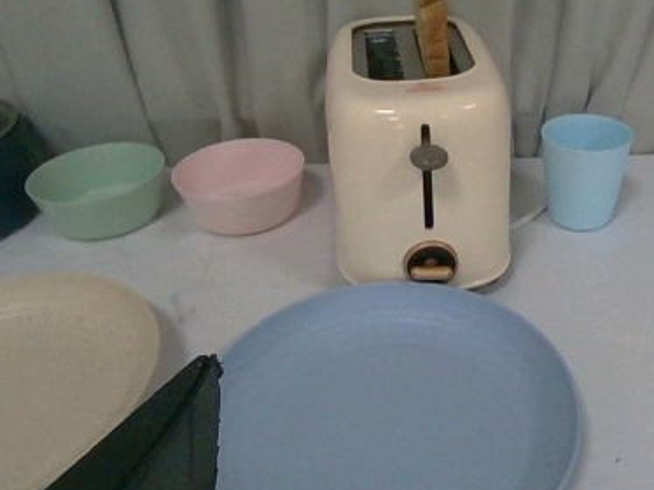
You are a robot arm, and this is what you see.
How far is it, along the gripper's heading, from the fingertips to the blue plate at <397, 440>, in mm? ~212 millimeters
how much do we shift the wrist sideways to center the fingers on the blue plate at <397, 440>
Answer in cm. Left 2.2 centimeters
